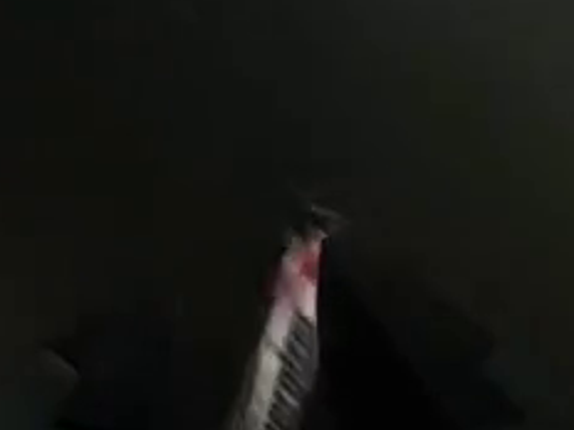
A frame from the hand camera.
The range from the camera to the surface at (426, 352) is 3.0 inches.
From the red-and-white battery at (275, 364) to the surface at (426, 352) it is 2.2 inches.
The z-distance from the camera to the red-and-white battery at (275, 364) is 5.1 inches.
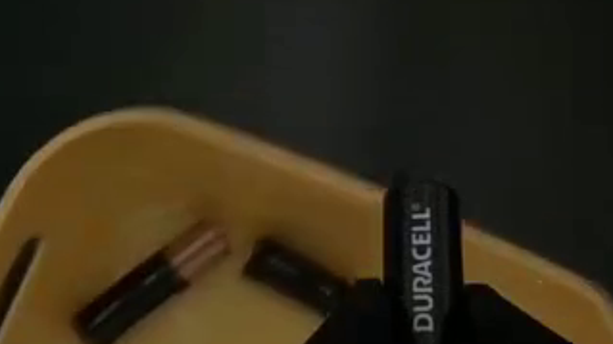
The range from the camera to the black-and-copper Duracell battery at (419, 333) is 3.5 inches.
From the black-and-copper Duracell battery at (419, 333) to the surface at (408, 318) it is 0.1 inches.
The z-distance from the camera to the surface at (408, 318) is 3.5 inches.
